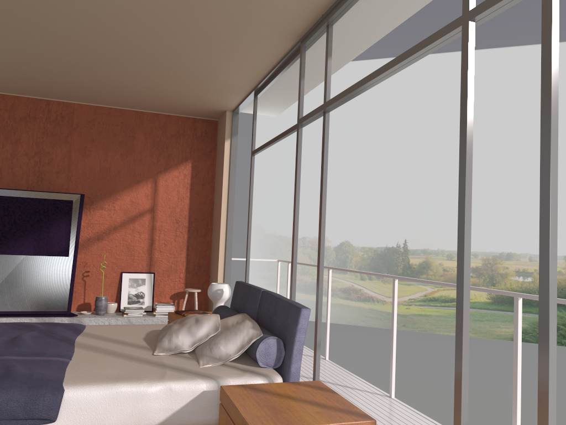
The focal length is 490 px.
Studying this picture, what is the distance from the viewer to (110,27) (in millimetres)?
4347

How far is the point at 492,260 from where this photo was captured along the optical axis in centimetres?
2110

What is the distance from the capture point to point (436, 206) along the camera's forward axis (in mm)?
22076

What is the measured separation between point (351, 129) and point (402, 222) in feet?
16.9

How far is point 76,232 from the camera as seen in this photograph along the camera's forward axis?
251 inches

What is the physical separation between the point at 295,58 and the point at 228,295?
7.69ft

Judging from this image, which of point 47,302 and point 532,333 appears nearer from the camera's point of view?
point 47,302

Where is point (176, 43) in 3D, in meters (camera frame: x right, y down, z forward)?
(-1.01, -1.60, 4.64)

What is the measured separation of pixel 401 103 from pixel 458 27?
850 inches

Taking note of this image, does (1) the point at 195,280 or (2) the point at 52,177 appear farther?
(1) the point at 195,280

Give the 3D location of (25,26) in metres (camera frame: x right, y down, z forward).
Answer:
(-2.31, -1.67, 4.40)

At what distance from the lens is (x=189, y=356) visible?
3.13 meters

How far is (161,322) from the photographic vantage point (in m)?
6.50

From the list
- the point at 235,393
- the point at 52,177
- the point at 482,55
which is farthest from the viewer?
the point at 482,55

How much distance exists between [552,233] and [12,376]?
2.51 meters

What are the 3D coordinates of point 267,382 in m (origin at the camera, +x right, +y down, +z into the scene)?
(-0.09, 0.95, 2.73)

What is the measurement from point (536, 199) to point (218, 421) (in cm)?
2122

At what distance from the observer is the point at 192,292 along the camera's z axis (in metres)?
7.23

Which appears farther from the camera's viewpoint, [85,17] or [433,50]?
[85,17]

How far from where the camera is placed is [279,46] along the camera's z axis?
4.61m

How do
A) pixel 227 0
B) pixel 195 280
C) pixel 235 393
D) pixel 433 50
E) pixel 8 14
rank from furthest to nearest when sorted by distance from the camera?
pixel 195 280 → pixel 8 14 → pixel 227 0 → pixel 433 50 → pixel 235 393

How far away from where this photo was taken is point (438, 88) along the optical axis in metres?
22.5

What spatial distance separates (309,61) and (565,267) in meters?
19.3
